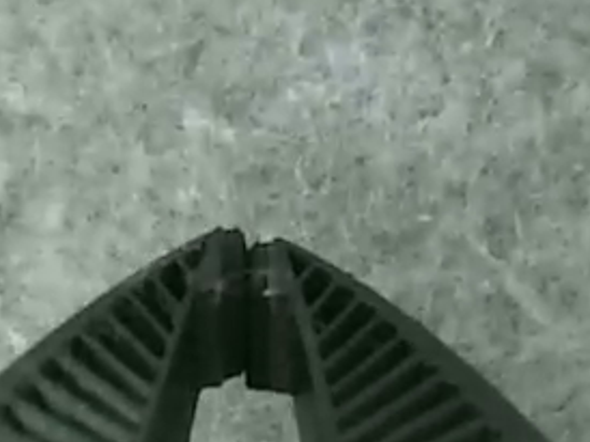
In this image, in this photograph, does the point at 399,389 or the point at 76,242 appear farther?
the point at 76,242

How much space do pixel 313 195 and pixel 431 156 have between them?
18mm

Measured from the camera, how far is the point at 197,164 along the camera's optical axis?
0.451 ft

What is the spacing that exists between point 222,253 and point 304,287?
0.040ft

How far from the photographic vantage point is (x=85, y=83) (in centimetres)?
13.8

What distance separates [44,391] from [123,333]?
0.041ft

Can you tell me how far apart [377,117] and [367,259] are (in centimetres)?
2.0

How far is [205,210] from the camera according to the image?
0.451 feet

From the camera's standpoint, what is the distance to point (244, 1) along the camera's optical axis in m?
0.14

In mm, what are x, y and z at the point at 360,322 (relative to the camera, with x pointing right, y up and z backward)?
(8, -12, -114)

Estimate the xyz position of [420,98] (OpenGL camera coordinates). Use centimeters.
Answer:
(1.8, 1.7, -13.7)

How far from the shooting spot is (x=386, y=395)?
0.335ft

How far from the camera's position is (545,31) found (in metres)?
0.14

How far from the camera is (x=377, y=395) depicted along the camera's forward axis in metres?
0.10

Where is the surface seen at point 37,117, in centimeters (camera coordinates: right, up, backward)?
(-3.6, 1.5, -13.8)

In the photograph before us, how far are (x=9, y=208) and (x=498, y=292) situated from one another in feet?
0.23

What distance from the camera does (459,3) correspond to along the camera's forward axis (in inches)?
5.38

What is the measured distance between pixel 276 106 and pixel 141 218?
0.03m

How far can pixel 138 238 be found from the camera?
0.14 metres

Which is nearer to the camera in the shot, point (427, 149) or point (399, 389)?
point (399, 389)

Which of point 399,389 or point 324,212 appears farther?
point 324,212
